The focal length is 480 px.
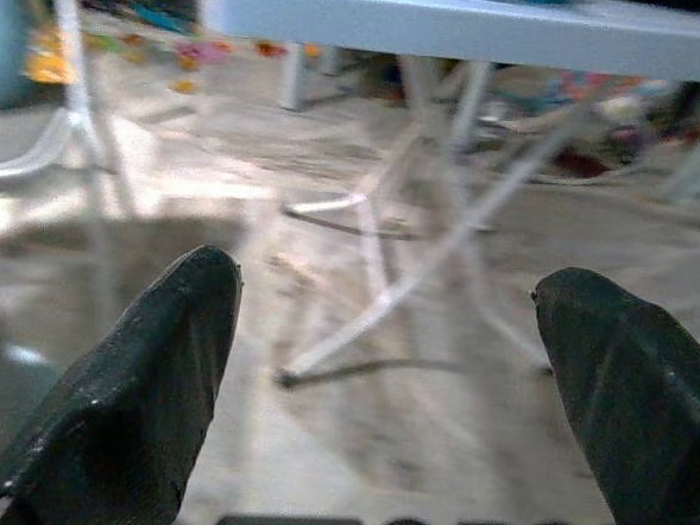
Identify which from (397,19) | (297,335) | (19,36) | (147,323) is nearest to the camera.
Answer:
(147,323)

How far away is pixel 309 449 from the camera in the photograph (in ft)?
2.845

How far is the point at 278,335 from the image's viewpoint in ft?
3.419

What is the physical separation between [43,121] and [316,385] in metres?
0.676

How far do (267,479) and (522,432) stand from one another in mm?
496

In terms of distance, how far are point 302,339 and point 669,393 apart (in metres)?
1.003

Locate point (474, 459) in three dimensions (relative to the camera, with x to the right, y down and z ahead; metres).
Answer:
(0.233, 0.367, 0.889)

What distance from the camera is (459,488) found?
0.847 meters

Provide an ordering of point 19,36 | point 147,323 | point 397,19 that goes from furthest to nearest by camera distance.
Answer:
point 19,36
point 397,19
point 147,323

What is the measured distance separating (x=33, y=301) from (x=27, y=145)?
40.7cm

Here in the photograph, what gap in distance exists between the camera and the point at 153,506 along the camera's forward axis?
6.8 centimetres

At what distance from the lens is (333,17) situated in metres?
0.413

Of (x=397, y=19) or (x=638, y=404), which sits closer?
(x=638, y=404)

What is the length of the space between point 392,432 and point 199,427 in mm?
883

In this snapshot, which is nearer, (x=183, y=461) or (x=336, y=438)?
(x=183, y=461)

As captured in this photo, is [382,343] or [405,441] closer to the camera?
[405,441]

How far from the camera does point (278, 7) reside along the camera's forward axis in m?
0.406

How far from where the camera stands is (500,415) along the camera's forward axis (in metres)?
0.962

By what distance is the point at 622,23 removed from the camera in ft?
1.470

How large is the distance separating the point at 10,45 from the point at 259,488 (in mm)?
846

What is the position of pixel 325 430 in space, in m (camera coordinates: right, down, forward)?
(-0.047, 0.315, 0.896)

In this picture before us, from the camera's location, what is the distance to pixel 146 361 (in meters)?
0.063

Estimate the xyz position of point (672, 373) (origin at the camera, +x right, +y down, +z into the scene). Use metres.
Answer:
(0.044, 0.015, 0.064)
